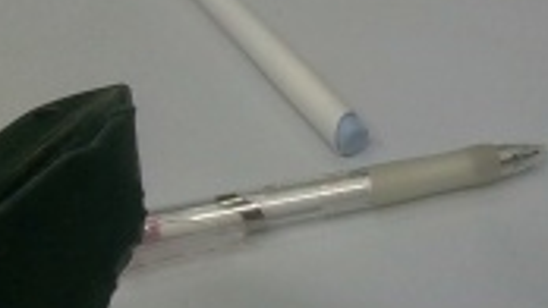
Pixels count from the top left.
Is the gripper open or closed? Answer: can't tell from this view
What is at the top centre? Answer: a white stick with a light blue end
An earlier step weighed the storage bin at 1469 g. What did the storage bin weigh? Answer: The storage bin weighed 1469 g.
Check: the point at (322, 297) nearer than 7 centimeters to camera? Yes or no? Answer: No
What's the distance to the point at (398, 212) from the camera position (cm)? Leave out the unit. Answer: 19.7
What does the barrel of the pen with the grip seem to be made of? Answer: clear plastic
Depth reading at the spot @ (259, 48) (cm)? Leave out the unit. Answer: 24.4
